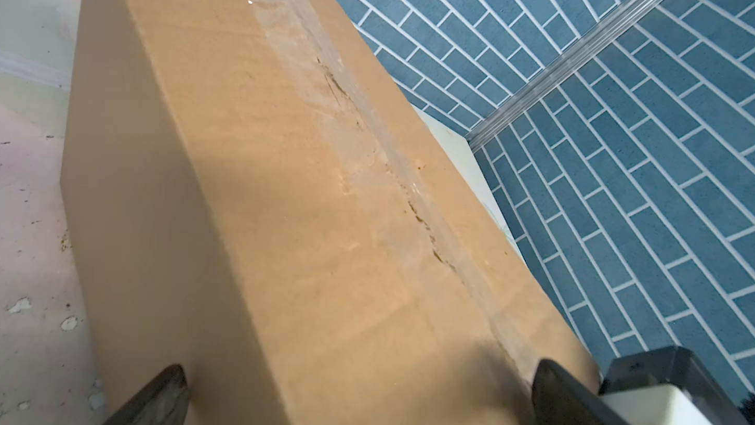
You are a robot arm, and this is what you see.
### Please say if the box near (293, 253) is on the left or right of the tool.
left

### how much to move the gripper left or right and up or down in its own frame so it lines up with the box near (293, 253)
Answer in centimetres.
1.5 left and 3.2 up

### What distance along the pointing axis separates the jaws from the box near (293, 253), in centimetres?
0.9

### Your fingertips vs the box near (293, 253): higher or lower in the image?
lower

